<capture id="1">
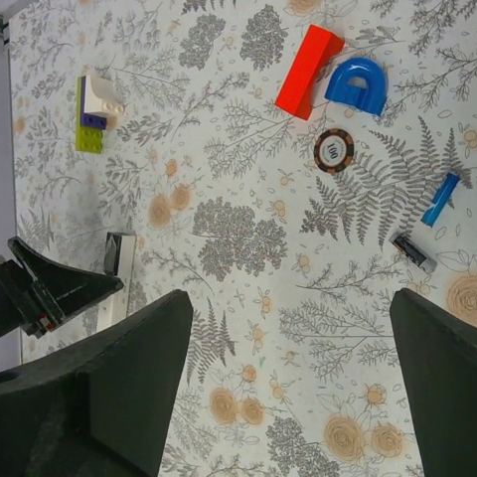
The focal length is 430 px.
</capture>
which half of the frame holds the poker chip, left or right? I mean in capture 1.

right

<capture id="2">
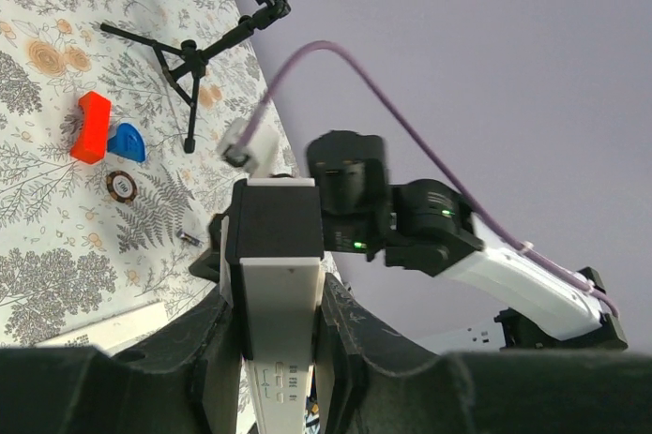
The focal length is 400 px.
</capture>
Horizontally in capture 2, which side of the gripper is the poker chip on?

left

